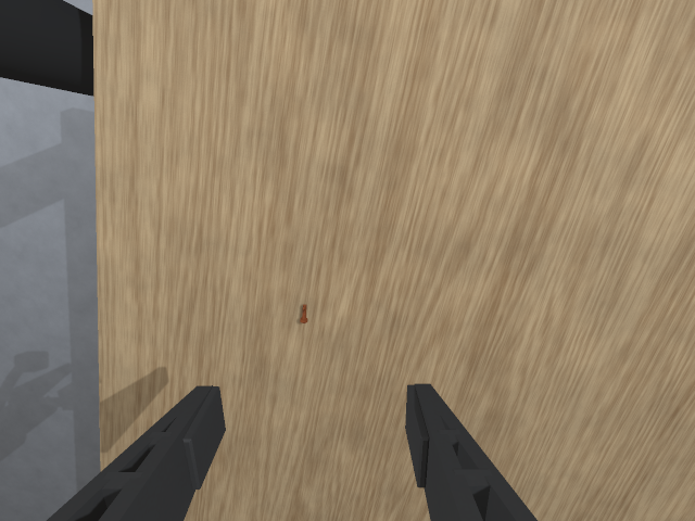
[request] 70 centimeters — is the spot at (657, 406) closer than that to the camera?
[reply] yes
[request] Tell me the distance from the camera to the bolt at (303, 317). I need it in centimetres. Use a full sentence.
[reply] The bolt at (303, 317) has a depth from the camera of 34.7 centimeters.
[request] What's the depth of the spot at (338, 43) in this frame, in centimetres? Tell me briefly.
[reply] The spot at (338, 43) is at a depth of 28.0 centimeters.
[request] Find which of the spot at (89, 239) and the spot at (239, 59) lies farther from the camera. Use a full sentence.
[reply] Between the spot at (89, 239) and the spot at (239, 59), the more distant from the lens is the spot at (89, 239).
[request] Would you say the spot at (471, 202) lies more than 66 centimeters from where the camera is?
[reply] no
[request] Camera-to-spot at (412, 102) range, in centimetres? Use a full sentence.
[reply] In camera coordinates, the spot at (412, 102) has a depth of 29.2 centimeters.
